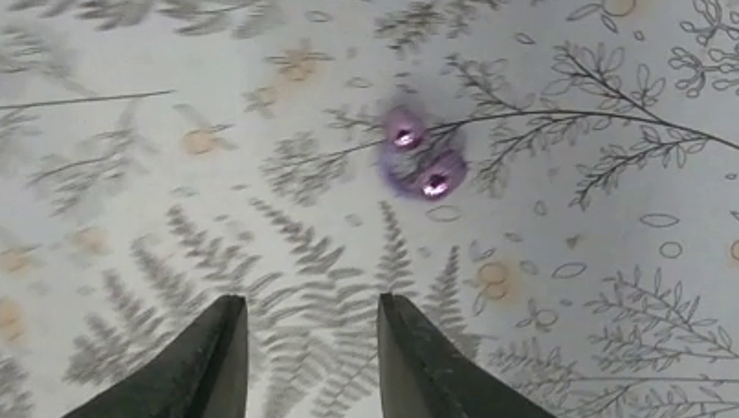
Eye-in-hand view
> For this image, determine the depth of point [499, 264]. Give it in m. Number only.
0.266
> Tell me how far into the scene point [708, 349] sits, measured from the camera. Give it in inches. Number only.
10.7
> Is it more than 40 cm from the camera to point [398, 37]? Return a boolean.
False
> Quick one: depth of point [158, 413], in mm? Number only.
86
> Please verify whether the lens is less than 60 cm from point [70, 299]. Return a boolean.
True
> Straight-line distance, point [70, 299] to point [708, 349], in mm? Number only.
224
